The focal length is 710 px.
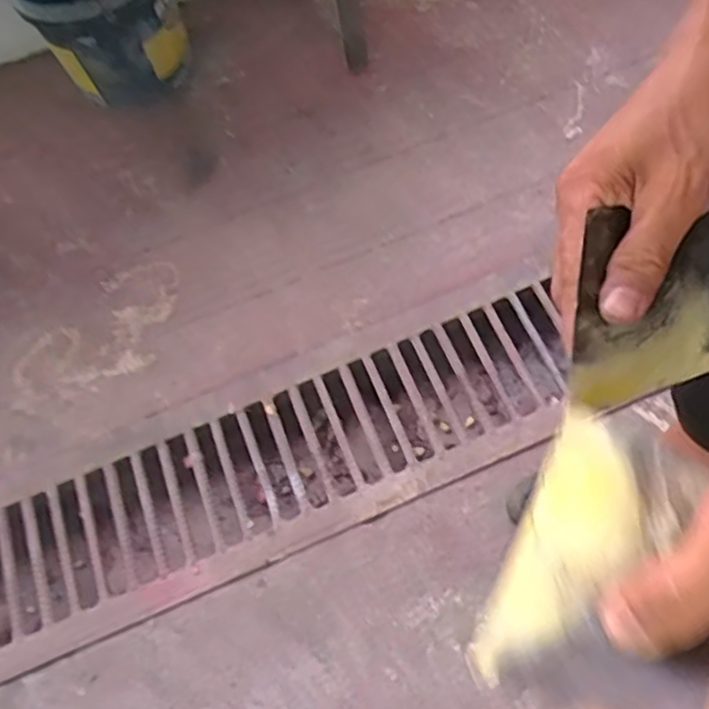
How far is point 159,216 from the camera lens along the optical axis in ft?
4.962

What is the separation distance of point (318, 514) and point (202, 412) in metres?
0.295

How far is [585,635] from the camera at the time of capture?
283 millimetres

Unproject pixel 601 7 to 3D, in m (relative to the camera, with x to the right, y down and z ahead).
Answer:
(0.584, -0.823, 1.630)

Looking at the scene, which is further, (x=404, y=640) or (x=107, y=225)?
(x=107, y=225)

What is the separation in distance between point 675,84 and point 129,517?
126.6 centimetres

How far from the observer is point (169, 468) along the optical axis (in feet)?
4.377

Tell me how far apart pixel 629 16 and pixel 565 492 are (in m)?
1.647

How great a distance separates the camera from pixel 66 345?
1444mm

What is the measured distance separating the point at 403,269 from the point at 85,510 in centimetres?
73.5

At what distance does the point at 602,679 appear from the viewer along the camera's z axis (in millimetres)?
273

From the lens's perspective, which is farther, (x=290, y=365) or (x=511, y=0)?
(x=511, y=0)

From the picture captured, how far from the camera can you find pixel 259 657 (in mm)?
1134

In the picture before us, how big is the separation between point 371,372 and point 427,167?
1.521 ft

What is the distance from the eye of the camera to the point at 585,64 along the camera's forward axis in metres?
1.538

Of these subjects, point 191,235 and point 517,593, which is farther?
point 191,235

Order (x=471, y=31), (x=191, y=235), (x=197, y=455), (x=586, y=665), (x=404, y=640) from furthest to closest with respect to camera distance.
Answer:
1. (x=471, y=31)
2. (x=191, y=235)
3. (x=197, y=455)
4. (x=404, y=640)
5. (x=586, y=665)

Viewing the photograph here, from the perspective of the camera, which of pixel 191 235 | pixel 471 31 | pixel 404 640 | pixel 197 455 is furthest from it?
pixel 471 31

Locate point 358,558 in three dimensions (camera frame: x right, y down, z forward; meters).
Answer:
(0.008, 0.327, 1.160)

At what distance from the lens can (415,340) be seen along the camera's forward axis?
1.296 meters

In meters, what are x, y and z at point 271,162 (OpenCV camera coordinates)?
(-0.178, -0.411, 1.517)

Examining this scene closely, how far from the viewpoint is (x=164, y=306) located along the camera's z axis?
1.416m

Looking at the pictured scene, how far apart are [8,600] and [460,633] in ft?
2.782
